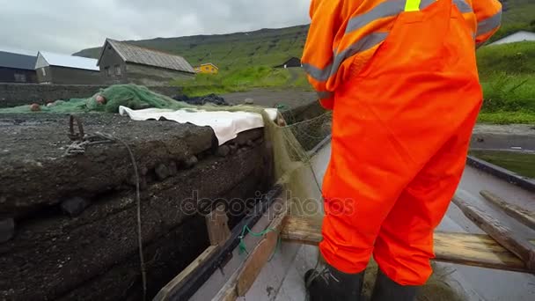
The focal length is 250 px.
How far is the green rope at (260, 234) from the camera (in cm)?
159.1
